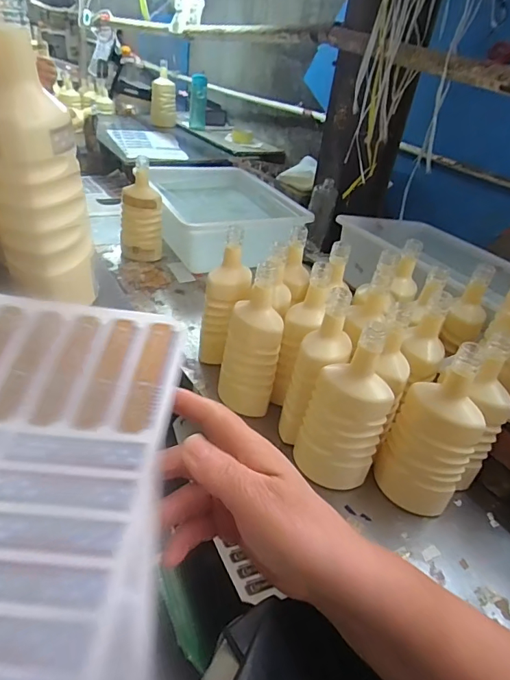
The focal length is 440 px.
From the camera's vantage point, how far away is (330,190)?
1.21 meters

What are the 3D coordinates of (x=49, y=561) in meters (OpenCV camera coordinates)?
(-0.107, 0.115, 0.227)

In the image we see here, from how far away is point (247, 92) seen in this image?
6.596 feet

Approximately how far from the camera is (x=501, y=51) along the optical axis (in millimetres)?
777

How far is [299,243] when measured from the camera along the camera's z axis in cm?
79.8

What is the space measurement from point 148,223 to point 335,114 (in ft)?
1.87

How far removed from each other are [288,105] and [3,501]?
184.5 centimetres

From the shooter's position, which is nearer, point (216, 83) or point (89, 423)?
point (89, 423)

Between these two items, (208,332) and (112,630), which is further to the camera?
(208,332)

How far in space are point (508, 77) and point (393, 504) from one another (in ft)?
2.41

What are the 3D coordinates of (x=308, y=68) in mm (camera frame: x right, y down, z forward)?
(199, -1006, 1618)

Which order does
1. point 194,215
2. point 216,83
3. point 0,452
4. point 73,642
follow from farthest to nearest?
point 216,83, point 194,215, point 0,452, point 73,642

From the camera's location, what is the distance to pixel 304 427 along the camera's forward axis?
62.8 cm

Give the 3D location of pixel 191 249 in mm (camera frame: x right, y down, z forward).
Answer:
(-158, -226, 1088)

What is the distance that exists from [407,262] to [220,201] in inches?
32.11

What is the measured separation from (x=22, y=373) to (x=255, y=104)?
6.611ft

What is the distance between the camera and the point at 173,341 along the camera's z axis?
32.3cm

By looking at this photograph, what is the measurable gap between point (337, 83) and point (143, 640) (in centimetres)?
122.0

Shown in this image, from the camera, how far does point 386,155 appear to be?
127.9cm

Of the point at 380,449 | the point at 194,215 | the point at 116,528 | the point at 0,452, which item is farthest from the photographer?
the point at 194,215

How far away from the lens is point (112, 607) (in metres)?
0.21

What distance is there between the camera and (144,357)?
312 mm
